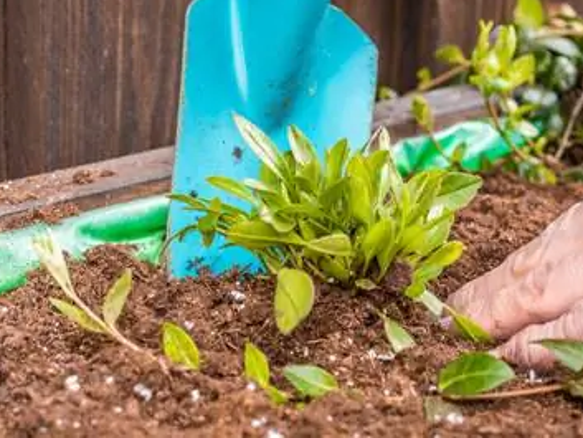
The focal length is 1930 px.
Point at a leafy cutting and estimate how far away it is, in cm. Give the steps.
Location: (334, 219)
Edges: (172, 195), (453, 222)
Apparent span = sqrt((453 - 172)^2 + (222 - 195)^2) = 282 px
Actual span ≈ 10.7 cm
Depth = focal length * actual span / apparent span = 1930 * 10.7 / 282 = 73.2 cm
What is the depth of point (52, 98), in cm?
94.4
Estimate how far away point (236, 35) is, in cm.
90.7
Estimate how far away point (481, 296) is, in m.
0.780
